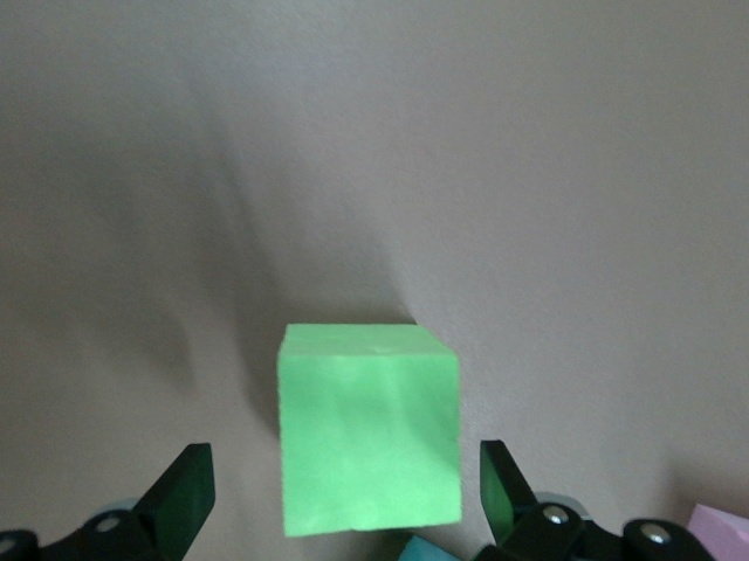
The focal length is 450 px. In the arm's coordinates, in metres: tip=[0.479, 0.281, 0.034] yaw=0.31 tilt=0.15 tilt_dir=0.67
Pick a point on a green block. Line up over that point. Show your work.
Green block: pixel (370, 392)
Where the gripper would land: (347, 447)
Error right in the image ~ 0.006 m
Error up in the image ~ 0.025 m
Image right, in the arm's axes = (cos(yaw), sin(yaw)) = (cos(0.31), sin(0.31)) = (0.952, 0.305)
Image up, in the arm's axes = (-sin(yaw), cos(yaw)) = (-0.305, 0.952)
Move = error right * image right + error up * image up = 0.006 * (0.952, 0.305) + 0.025 * (-0.305, 0.952) = (-0.002, 0.026) m
Goal = tip + move = (0.479, 0.281) + (-0.002, 0.026) = (0.477, 0.307) m
Length of the move = sqrt((-0.002)**2 + 0.026**2) = 0.026 m
Lined up before moving (within 0.02 m)? 0.026 >= 0.02, so no
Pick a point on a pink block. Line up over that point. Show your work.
Pink block: pixel (721, 531)
Where the gripper would land: (347, 447)
Error right in the image ~ 0.186 m
Error up in the image ~ -0.070 m
Image right, in the arm's axes = (cos(yaw), sin(yaw)) = (cos(0.31), sin(0.31)) = (0.952, 0.305)
Image up, in the arm's axes = (-sin(yaw), cos(yaw)) = (-0.305, 0.952)
Move = error right * image right + error up * image up = 0.186 * (0.952, 0.305) + (-0.070) * (-0.305, 0.952) = (0.198, -0.010) m
Goal = tip + move = (0.479, 0.281) + (0.198, -0.010) = (0.677, 0.271) m
Length of the move = sqrt(0.198**2 + (-0.010)**2) = 0.198 m
Lined up before moving (within 0.02 m)? 0.198 >= 0.02, so no
